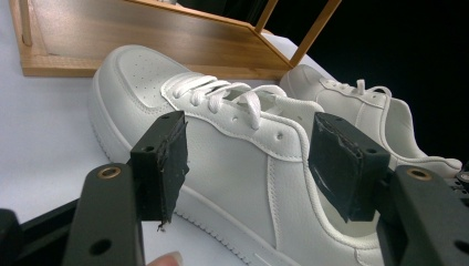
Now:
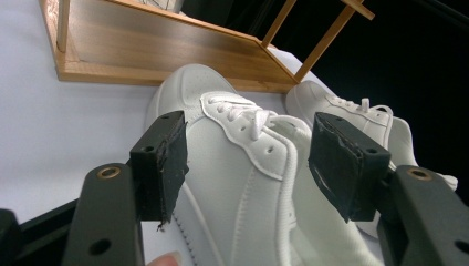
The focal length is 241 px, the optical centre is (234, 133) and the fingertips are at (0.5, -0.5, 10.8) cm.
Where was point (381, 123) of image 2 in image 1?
[377, 105]
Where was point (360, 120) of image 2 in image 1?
[355, 103]
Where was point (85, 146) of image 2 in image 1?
[51, 144]
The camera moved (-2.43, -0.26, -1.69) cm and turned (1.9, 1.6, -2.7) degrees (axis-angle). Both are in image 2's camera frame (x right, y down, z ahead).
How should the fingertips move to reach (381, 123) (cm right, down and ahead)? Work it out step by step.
Same point in image 1: (377, 105)
Lens distortion: small
Without the rotation = (377, 105) rotated by (-1.9, -1.6, 2.7) degrees = (369, 120)
Disparity in x = 369 − 381 = -12 px
Pixels from centre = 369 − 234 = 135 px
Depth = (focal length × move right − pixels from centre × move ahead) / disparity = (241 × (-2.43) − 135 × (-1.69)) / (-12) = (-585.63 − (-228.15)) / (-12) = -357.48 / (-12) = 29.8 cm
Right of the camera = (x − centre x) × depth / focal length = (381 − 234) × 29.8 / 241 = 18.2 cm
Down from the camera = (y − centre y) × depth / focal length = (123 − 133) × 29.8 / 241 = -1.2 cm
From the fingertips = (right, down, depth) − fingertips = (18.2, -1.2, 29.8) − (0.5, -0.5, 10.8) = (17.7, -0.7, 19.0) cm
Between the fingers? no
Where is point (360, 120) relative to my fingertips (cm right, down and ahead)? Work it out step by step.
Same point in image 1: (355, 103)
Lens distortion: small
Without the rotation = (355, 103) rotated by (-1.9, -1.6, 2.7) degrees = (347, 117)
Disparity in x = 347 − 360 = -13 px
Pixels from centre = 347 − 234 = 113 px
Depth = (focal length × move right − pixels from centre × move ahead) / disparity = (241 × (-2.43) − 113 × (-1.69)) / (-13) = (-585.63 − (-190.97)) / (-13) = -394.66 / (-13) = 30.4 cm
Right of the camera = (x − centre x) × depth / focal length = (360 − 234) × 30.4 / 241 = 15.9 cm
Down from the camera = (y − centre y) × depth / focal length = (120 − 133) × 30.4 / 241 = -1.6 cm
From the fingertips = (right, down, depth) − fingertips = (15.9, -1.6, 30.4) − (0.5, -0.5, 10.8) = (15.4, -1.1, 19.6) cm
Between the fingers? no
